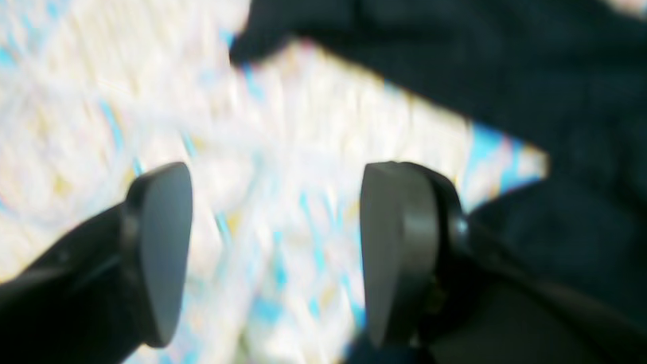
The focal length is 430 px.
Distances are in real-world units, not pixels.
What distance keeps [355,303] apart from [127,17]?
0.743ft

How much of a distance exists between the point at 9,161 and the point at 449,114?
9.70 inches

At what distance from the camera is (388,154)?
0.723 ft

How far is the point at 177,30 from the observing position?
0.265 m

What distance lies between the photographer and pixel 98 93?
0.252 meters

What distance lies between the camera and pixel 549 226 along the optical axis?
7.83 inches

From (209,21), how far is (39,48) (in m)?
0.115

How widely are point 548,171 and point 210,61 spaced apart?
0.187 metres

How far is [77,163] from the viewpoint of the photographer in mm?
233

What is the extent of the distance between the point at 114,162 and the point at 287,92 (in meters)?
0.103

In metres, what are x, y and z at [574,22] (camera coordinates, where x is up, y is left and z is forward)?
(0.082, -0.129, 0.241)

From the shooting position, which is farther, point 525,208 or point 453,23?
point 453,23

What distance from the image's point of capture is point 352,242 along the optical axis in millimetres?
203

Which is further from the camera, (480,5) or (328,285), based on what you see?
(480,5)

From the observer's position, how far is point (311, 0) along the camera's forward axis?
0.262 meters

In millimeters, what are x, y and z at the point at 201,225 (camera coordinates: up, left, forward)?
(-22, 62, 213)

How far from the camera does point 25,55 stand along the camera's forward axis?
0.272m

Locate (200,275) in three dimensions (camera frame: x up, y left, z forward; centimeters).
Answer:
(-4.5, 6.0, 20.3)

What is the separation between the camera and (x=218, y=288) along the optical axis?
19.9cm

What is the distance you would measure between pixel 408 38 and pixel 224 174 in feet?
0.405

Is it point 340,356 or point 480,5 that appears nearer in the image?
point 340,356
